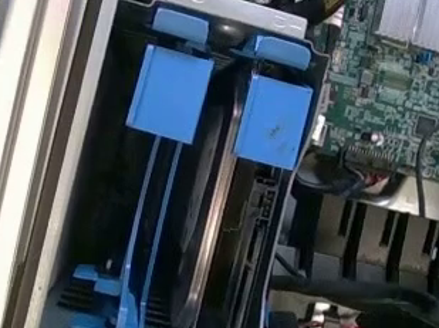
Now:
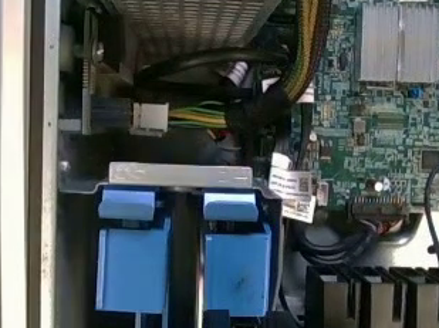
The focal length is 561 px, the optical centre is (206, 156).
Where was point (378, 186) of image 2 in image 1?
[374, 139]
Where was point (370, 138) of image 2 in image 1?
[373, 92]
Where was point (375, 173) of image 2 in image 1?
[372, 128]
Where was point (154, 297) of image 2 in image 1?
[187, 125]
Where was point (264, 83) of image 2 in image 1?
out of view
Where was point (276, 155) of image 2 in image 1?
hidden
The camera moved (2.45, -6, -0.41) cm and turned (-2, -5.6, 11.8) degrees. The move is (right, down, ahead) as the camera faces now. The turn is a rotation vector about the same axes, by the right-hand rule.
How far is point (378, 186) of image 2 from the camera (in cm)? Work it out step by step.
In image 1: (374, 139)
Lens distortion: small
With the camera's turn undone = (374, 139) rotated by (2, 5.6, -11.8) degrees = (426, 77)
Parallax in y = 77 - 186 = -109 px
Pixels from centre = 77 - 156 = -79 px
Depth = (focal length · move down - pixels from centre · move ahead) / parallax = (561 · (-6) - (-79) · (-0.41)) / (-109) = (-3366 - 32.39) / (-109) = -3398.39 / (-109) = 31.2 cm
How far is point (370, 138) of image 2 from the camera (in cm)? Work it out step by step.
In image 1: (373, 92)
Lens distortion: small
With the camera's turn undone = (373, 92) rotated by (2, 5.6, -11.8) degrees = (416, 30)
Parallax in y = 30 - 138 = -108 px
Pixels from centre = 30 - 156 = -126 px
Depth = (focal length · move down - pixels from centre · move ahead) / parallax = (561 · (-6) - (-126) · (-0.41)) / (-108) = (-3366 - 51.66) / (-108) = -3417.66 / (-108) = 31.6 cm
